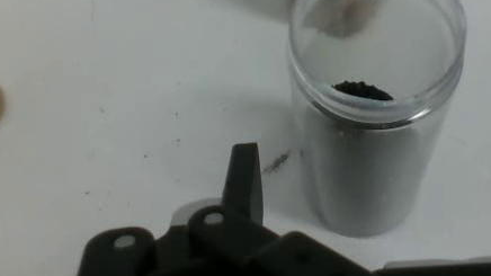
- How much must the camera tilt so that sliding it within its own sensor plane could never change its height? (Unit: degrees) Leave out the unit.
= 22
